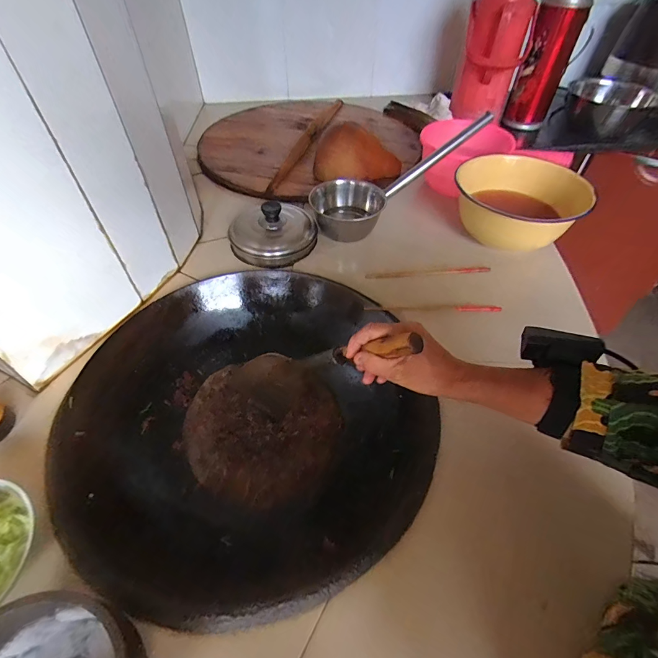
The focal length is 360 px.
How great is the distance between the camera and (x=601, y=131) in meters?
1.196

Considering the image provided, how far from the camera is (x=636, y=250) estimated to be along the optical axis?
142.4 cm

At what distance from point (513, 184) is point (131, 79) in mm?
733

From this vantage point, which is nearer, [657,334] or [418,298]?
[418,298]

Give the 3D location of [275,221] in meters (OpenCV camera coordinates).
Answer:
(-0.105, -0.213, 0.720)

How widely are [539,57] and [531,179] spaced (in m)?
0.619

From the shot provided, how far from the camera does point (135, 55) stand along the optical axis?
52.4cm

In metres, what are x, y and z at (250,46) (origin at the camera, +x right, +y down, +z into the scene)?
(-0.267, -0.958, 1.237)

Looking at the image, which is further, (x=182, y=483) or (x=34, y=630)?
(x=182, y=483)

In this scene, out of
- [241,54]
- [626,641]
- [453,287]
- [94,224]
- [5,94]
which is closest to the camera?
[626,641]

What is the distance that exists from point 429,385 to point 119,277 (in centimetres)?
50.7

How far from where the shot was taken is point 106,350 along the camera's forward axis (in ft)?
1.858

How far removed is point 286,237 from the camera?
74.7cm

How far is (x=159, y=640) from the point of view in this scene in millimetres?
365

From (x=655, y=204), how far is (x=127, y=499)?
1.694 m

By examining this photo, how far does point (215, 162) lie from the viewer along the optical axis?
95.8cm

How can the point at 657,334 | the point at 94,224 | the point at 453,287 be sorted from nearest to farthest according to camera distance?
the point at 94,224, the point at 453,287, the point at 657,334

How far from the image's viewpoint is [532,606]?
40.6 centimetres

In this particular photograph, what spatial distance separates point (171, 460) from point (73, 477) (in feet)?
0.418

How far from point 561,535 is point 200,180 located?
0.992 m

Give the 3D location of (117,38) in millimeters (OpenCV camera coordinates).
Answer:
(-279, -383, 480)

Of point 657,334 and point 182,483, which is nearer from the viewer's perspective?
point 182,483

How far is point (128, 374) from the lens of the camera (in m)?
0.579
